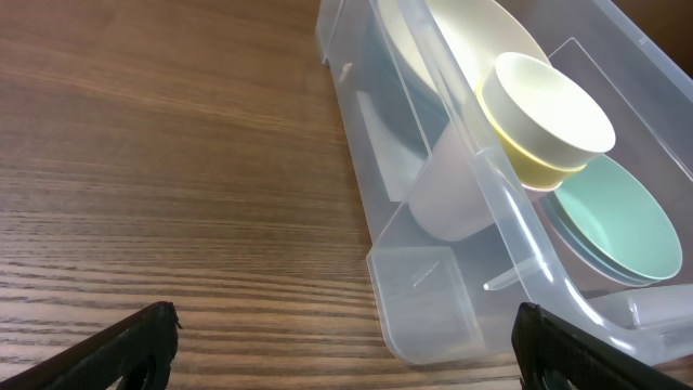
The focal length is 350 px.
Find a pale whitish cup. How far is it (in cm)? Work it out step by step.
Location: (545, 112)
Endpoints: (493, 70), (597, 155)
Size in the image = sqrt((597 - 493)^2 + (155 - 70)^2) = 134 px
True size ≈ 6.5 cm
Distance from the camera = focal length * true size / size in the image = 350 * 6.5 / 134 = 17.0 cm
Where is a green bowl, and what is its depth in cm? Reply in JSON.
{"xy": [614, 211], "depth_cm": 29.5}
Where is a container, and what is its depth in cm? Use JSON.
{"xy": [504, 276], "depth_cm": 13.3}
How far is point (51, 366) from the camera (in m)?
0.061
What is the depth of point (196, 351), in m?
0.175
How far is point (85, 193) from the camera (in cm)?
19.8
